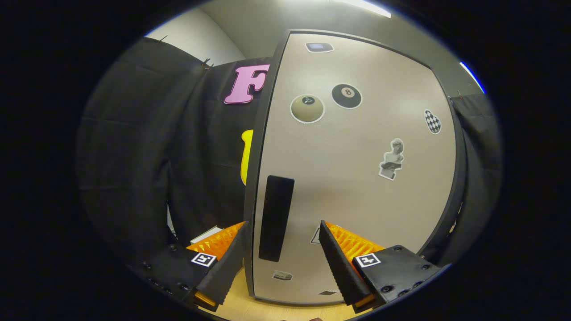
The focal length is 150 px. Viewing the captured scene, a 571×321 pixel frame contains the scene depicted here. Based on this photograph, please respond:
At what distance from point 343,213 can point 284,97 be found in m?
0.201

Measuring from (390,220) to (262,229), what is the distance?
0.201 meters

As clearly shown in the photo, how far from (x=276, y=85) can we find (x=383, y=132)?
0.567 feet

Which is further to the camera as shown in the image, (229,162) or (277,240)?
(229,162)

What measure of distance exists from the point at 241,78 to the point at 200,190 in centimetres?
85.4

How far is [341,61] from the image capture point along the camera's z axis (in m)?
0.169

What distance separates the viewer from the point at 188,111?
30.06 inches

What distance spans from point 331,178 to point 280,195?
0.234 feet

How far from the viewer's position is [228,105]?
0.753 meters

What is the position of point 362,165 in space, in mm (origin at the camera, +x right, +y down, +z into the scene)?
(97, -1, 177)

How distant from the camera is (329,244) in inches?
4.29

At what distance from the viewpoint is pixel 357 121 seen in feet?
0.574

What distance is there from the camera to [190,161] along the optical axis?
0.758m

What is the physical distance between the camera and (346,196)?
7.15 inches

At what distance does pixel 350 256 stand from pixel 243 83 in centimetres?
101.1

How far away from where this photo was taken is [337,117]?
17.8 cm

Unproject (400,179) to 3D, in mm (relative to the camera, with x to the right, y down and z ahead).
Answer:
(167, 23, 171)

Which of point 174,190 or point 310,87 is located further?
point 174,190

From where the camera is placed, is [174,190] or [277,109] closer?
[277,109]

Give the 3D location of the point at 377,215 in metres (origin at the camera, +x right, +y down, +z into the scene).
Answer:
(0.131, 0.084, 0.178)

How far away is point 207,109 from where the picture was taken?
2.531ft
